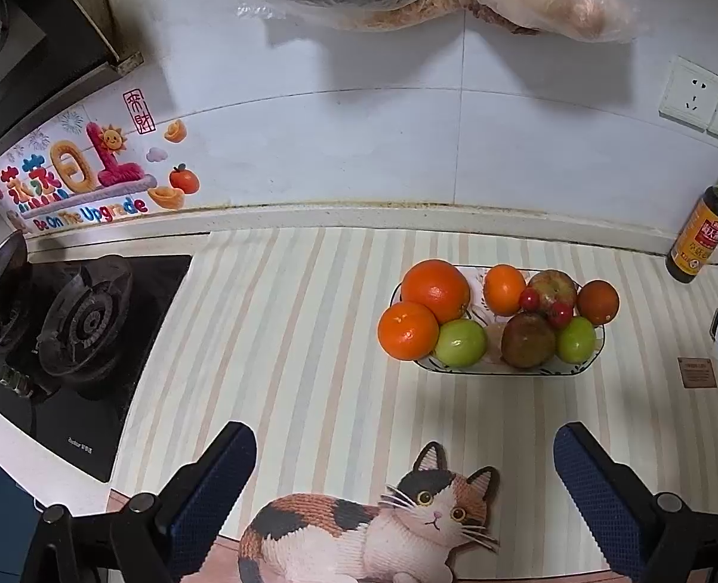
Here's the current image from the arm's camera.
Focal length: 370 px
Operator: Estimate the real-world distance between the apple at 555,287 and the brown fruit at 528,339. A rough figure will do.
Robot: ~8 centimeters.
Operator: What depth does the camera see the spot at pixel 360,557 at? A rough figure will do.
Robot: ~30 centimeters.
Operator: Let me know the depth of the brown fruit at 528,339. A rough figure will do.
Robot: ~36 centimeters.
Operator: Taking depth into account, what's the distance between the white oval plate at 495,370 and the dark sauce bottle at 704,223? A rough figure will do.
Robot: ~40 centimeters.
Operator: the apple at 555,287 vs the spot at pixel 354,207, which is further away
Robot: The spot at pixel 354,207.
